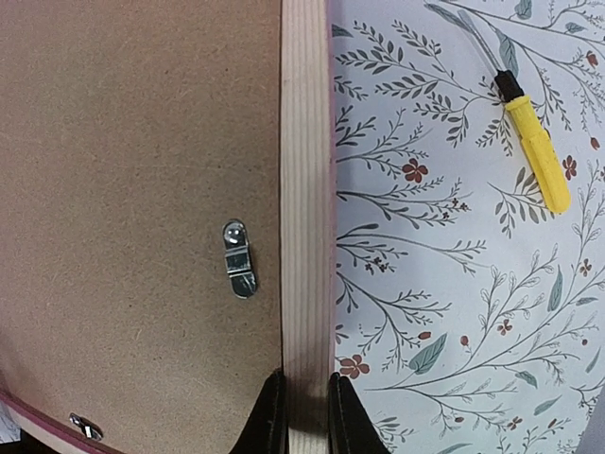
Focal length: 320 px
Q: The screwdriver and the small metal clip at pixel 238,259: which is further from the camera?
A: The screwdriver.
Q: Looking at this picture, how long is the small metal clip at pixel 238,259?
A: About 0.034 meters.
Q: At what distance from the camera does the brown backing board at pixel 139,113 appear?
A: About 0.144 meters.
